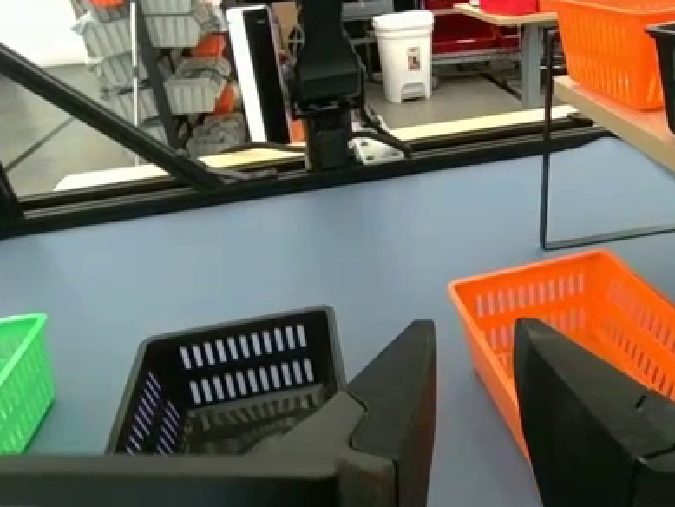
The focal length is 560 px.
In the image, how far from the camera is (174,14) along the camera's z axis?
7.638ft

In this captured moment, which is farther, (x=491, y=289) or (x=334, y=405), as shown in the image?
(x=491, y=289)

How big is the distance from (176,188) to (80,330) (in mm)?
222

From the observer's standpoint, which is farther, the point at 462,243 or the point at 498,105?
the point at 498,105

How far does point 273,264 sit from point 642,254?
0.985 ft

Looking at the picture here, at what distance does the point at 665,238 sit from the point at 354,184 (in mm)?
312

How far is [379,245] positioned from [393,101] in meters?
3.149

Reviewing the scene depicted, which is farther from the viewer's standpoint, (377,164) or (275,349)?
(377,164)

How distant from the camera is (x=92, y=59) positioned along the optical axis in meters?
2.329

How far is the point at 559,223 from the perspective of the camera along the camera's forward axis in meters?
0.475

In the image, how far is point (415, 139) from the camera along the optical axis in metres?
0.657

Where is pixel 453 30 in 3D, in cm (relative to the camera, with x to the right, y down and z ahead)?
(74.1, -141.7, 347.2)

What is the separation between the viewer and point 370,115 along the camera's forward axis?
64.4 centimetres

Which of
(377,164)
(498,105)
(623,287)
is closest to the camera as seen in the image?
(623,287)

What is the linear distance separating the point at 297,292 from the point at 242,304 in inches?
1.64

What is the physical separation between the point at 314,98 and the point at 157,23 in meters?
2.033

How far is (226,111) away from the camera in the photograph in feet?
9.039

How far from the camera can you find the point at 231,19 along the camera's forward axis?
2.076 meters

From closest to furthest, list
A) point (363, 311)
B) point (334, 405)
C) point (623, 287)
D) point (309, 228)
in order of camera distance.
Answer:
point (334, 405), point (623, 287), point (363, 311), point (309, 228)

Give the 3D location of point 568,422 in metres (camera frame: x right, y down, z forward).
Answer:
(0.032, 0.023, 0.074)

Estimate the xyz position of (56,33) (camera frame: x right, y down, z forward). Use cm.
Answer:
(-176.1, -139.8, 382.0)

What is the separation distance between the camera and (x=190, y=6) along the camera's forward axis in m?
2.340

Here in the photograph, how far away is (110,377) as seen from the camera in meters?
0.385
